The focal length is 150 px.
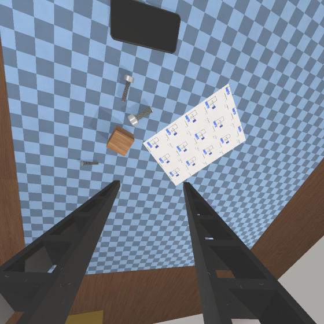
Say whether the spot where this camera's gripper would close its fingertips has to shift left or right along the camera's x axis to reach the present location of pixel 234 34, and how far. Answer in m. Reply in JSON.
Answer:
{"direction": "right", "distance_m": 0.188}

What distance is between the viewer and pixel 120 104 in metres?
0.386

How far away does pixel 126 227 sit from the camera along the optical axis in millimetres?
597

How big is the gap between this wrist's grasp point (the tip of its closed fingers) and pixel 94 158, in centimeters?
35.5

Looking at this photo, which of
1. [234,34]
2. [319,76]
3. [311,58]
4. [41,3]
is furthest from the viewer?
[319,76]

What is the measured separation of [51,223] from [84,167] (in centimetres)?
25.1

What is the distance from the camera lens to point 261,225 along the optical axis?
2.700 feet

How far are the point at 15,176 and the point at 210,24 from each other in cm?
163.2

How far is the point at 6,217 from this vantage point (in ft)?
4.504

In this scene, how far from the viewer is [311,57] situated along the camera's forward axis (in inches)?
17.48

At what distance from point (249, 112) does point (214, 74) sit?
0.179 m

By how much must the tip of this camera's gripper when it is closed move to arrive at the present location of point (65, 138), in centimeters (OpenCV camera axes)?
(-24.3, -8.3, 25.8)

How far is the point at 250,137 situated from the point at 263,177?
0.739ft

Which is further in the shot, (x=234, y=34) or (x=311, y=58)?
(x=311, y=58)

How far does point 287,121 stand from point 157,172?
499 mm

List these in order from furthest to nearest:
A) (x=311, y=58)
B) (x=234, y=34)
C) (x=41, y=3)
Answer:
(x=311, y=58) > (x=234, y=34) > (x=41, y=3)

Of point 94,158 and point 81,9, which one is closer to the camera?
point 81,9

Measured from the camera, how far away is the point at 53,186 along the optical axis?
0.449 meters

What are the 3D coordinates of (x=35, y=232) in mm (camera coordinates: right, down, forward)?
(-432, 241, 510)

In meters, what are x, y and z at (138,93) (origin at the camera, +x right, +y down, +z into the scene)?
(-0.060, -0.175, 0.384)

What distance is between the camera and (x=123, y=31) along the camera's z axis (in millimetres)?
315

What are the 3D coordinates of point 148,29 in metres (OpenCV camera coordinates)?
(-0.029, -0.285, 0.324)

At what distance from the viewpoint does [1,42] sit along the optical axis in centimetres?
28.9

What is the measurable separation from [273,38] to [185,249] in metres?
0.869

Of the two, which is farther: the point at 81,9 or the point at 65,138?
the point at 65,138

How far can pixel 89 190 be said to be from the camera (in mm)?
482
